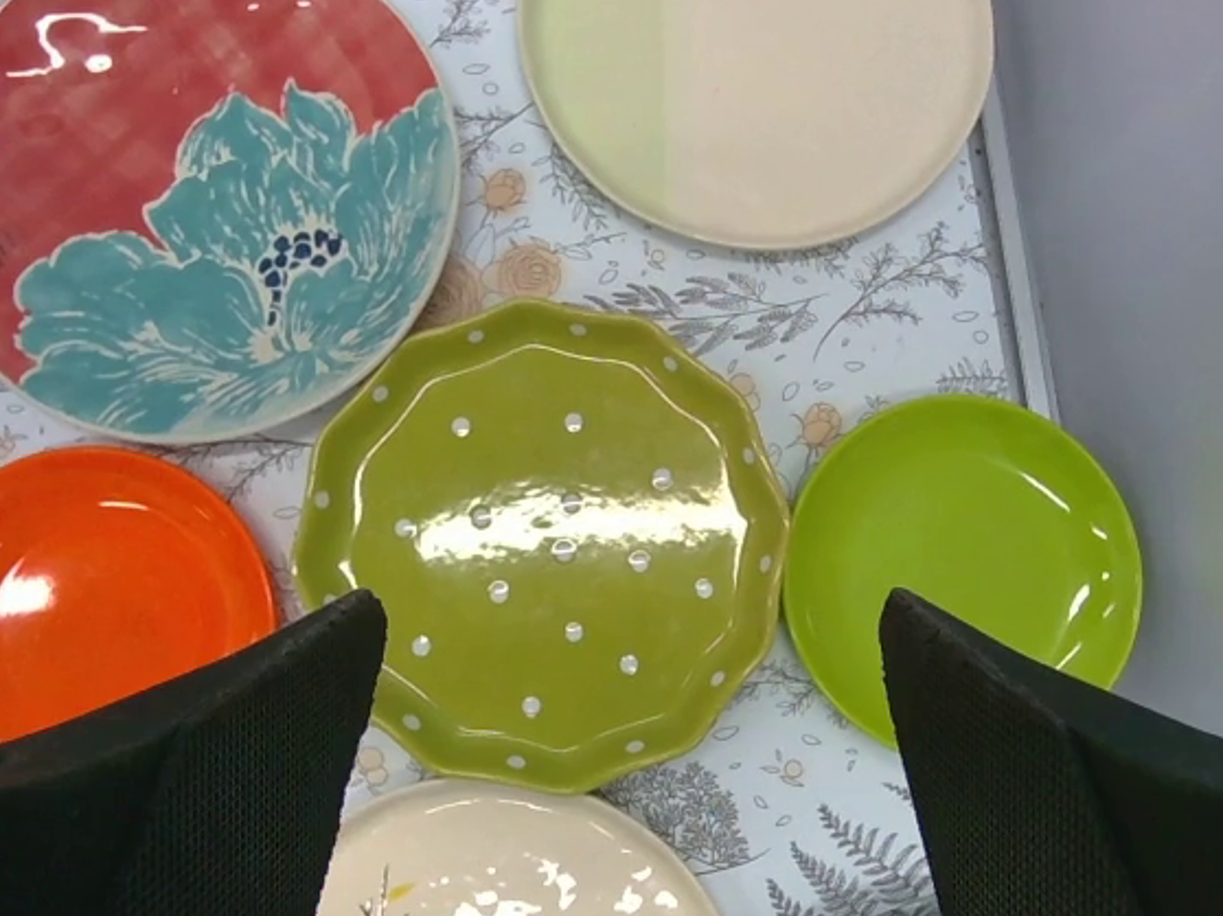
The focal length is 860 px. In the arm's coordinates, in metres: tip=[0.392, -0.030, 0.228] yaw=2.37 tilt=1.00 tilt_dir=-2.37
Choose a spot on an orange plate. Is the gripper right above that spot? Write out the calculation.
Orange plate: pixel (97, 575)
Going straight down, the gripper lands at: (615, 608)
Error right in the image ≈ -0.211 m
Error up in the image ≈ 0.012 m
Image right, in the arm's axes = (cos(yaw), sin(yaw)) = (cos(2.37), sin(2.37)) = (-0.717, 0.697)
Image up, in the arm's axes = (-sin(yaw), cos(yaw)) = (-0.697, -0.717)
Move = error right · image right + error up · image up = -0.211 · (-0.717, 0.697) + 0.012 · (-0.697, -0.717) = (0.143, -0.156) m
Target = tip + move = (0.392, -0.030) + (0.143, -0.156) = (0.535, -0.186) m
Length of the move = √(0.143² + (-0.156)²) = 0.212 m
Lined up (within 0.02 m)? 0.212 ≥ 0.02, so no
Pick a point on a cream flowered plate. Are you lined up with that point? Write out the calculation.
Cream flowered plate: pixel (750, 104)
Going straight down, the gripper lands at: (615, 608)
Error right in the image ≈ 0.057 m
Error up in the image ≈ 0.221 m
Image right, in the arm's axes = (cos(yaw), sin(yaw)) = (cos(2.37), sin(2.37)) = (-0.717, 0.697)
Image up, in the arm's axes = (-sin(yaw), cos(yaw)) = (-0.697, -0.717)
Move = error right · image right + error up · image up = 0.057 · (-0.717, 0.697) + 0.221 · (-0.697, -0.717) = (-0.195, -0.119) m
Target = tip + move = (0.392, -0.030) + (-0.195, -0.119) = (0.197, -0.149) m
Length of the move = √((-0.195)² + (-0.119)²) = 0.228 m
Lined up (within 0.02 m)? 0.228 ≥ 0.02, so no
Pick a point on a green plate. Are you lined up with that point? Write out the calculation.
Green plate: pixel (551, 494)
Going straight down, the gripper lands at: (615, 608)
Error right in the image ≈ -0.027 m
Error up in the image ≈ 0.046 m
Image right, in the arm's axes = (cos(yaw), sin(yaw)) = (cos(2.37), sin(2.37)) = (-0.717, 0.697)
Image up, in the arm's axes = (-sin(yaw), cos(yaw)) = (-0.697, -0.717)
Move = error right · image right + error up · image up = -0.027 · (-0.717, 0.697) + 0.046 · (-0.697, -0.717) = (-0.013, -0.052) m
Target = tip + move = (0.392, -0.030) + (-0.013, -0.052) = (0.379, -0.082) m
Length of the move = √((-0.013)² + (-0.052)²) = 0.054 m
Lined up (within 0.02 m)? 0.054 ≥ 0.02, so no
